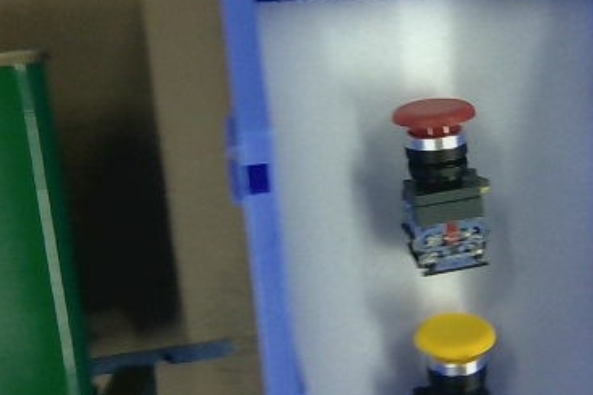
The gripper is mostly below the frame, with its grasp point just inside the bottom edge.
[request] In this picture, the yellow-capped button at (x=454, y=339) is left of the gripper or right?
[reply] Right
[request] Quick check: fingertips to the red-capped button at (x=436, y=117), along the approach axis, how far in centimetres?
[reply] Approximately 18.2cm
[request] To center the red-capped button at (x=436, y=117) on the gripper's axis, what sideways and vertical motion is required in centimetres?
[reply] Right by 3.7cm, up by 3.4cm
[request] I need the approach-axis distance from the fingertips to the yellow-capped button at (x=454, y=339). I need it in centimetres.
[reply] Approximately 19.6cm
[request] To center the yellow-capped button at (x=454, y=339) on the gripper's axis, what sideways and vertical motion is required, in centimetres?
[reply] Right by 5.0cm, down by 7.6cm
